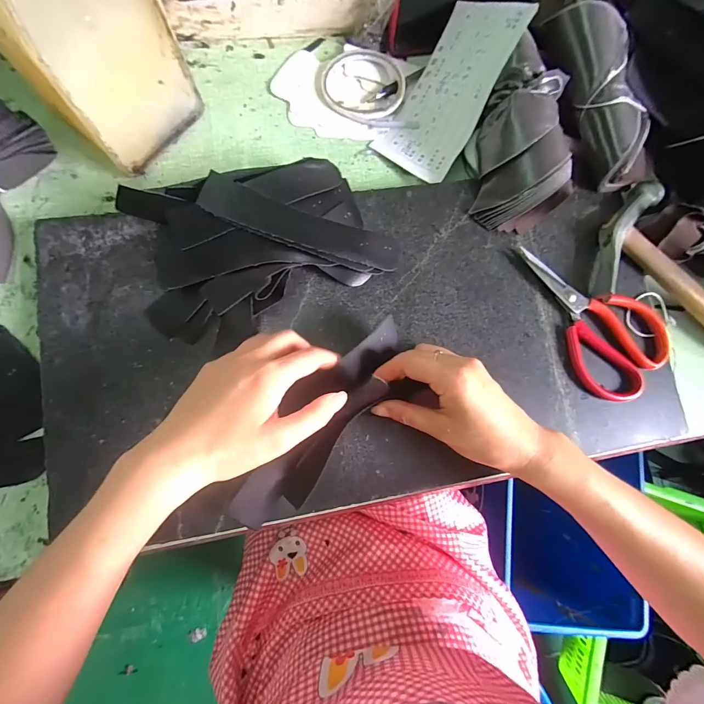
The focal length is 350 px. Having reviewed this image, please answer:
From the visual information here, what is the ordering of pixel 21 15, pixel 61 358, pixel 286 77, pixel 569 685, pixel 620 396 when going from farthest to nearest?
1. pixel 569 685
2. pixel 286 77
3. pixel 620 396
4. pixel 61 358
5. pixel 21 15

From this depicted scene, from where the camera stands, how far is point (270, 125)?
38.3 centimetres

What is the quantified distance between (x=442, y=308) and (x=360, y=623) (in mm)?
307

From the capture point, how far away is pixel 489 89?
345 mm

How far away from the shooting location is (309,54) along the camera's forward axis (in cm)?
39.7

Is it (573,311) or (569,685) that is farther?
(569,685)

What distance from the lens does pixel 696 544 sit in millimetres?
248

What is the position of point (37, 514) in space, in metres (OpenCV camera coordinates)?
(-0.274, 0.141, 0.301)

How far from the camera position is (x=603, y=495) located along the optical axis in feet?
0.808

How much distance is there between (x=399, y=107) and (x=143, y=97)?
10.34 inches

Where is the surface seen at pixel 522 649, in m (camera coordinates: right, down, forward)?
(0.184, 0.321, 0.373)

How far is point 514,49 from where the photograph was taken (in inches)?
13.21

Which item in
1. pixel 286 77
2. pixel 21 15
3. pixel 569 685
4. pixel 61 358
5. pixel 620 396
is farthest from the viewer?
pixel 569 685

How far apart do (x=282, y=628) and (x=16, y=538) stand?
0.840ft

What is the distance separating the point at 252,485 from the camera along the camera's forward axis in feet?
0.946

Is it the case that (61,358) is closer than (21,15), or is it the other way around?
(21,15)

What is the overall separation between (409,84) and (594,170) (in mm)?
224

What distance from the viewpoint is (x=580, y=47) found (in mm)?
334

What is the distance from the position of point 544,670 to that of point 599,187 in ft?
3.776

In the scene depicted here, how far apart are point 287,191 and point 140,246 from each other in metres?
0.147

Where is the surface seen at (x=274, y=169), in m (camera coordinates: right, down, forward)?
(-0.070, -0.167, 0.316)

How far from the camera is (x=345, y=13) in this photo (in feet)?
1.274

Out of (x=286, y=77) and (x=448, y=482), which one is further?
(x=286, y=77)
